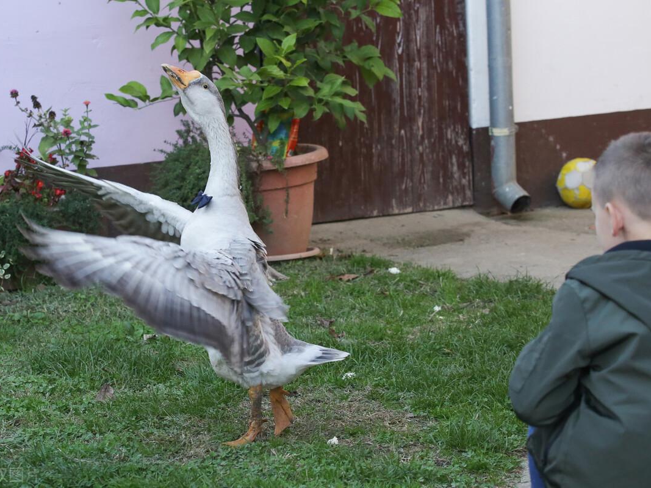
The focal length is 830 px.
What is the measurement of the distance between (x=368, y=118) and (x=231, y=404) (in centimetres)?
408

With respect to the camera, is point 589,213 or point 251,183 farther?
point 589,213

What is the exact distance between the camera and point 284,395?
3.78 m

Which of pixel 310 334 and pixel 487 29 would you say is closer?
pixel 310 334

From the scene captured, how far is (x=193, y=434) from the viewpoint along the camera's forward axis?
371 cm

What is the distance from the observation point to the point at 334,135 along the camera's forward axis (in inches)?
293

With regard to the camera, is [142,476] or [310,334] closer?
[142,476]

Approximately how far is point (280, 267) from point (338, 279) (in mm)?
534

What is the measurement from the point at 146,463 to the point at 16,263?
2.78m

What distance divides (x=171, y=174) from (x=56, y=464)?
9.81 feet

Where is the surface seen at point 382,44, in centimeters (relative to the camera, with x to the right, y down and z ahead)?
(51, -179, 743)

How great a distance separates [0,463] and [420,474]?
1688 millimetres

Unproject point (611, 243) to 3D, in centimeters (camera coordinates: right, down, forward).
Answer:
(74, 0, 216)

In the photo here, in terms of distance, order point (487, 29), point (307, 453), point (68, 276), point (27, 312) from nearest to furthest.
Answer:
point (68, 276), point (307, 453), point (27, 312), point (487, 29)

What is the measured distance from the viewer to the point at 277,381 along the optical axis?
3.49 meters

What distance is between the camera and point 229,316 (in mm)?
3177

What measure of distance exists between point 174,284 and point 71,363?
1.67 meters

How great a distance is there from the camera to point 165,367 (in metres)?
4.39

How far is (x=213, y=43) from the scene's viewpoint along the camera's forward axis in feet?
18.9

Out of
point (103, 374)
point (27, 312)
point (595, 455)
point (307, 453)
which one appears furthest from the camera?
point (27, 312)

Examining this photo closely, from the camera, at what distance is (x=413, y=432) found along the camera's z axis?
3.67 meters

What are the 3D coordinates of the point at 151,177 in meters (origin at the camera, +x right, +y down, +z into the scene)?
(-1.34, -0.51, 6.43)

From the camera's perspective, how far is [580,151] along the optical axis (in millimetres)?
8013
